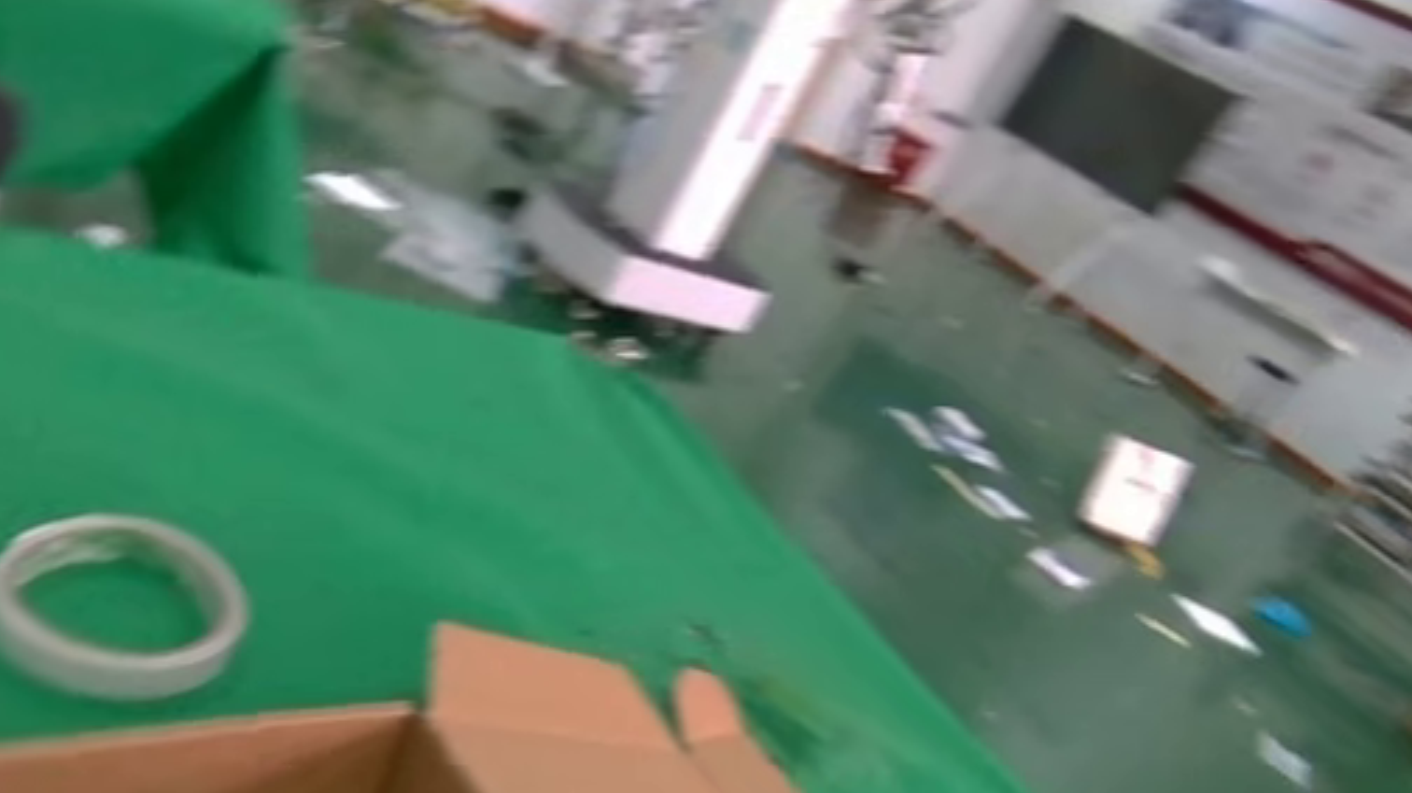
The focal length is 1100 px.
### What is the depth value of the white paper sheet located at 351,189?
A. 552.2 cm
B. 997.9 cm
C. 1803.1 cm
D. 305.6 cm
D

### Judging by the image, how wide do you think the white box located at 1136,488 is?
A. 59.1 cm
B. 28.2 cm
B

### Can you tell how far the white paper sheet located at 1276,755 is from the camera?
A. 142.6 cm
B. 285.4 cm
B

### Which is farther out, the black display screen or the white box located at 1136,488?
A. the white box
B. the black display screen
B

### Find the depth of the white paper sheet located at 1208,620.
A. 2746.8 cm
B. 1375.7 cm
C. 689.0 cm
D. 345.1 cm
D

